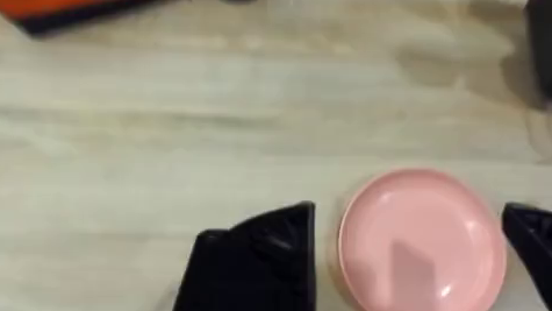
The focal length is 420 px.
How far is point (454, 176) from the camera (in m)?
0.492
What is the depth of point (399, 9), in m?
0.556
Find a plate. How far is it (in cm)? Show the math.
Position in the image: (420, 247)
Edge pixels: (337, 248), (506, 248)
Size in pixels = 506 - 337 = 169 px
Real size ≈ 18.5 cm
Distance from the camera = focal length · real size / size in pixels = 420 · 18.5 / 169 = 46.0 cm
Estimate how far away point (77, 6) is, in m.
0.488
